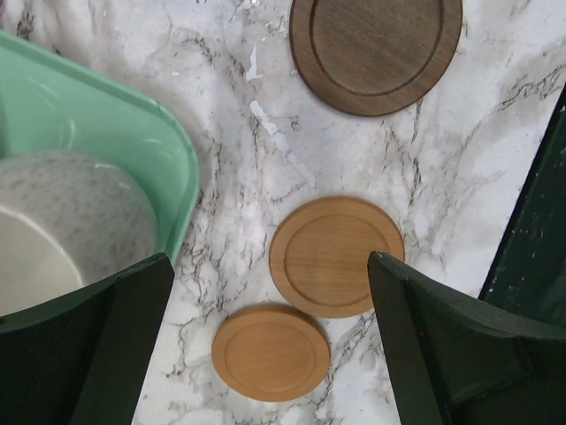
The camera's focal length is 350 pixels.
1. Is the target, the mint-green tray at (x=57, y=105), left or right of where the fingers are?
Left
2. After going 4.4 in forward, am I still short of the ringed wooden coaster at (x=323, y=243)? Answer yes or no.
No
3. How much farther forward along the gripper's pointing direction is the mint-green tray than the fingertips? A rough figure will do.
4 in
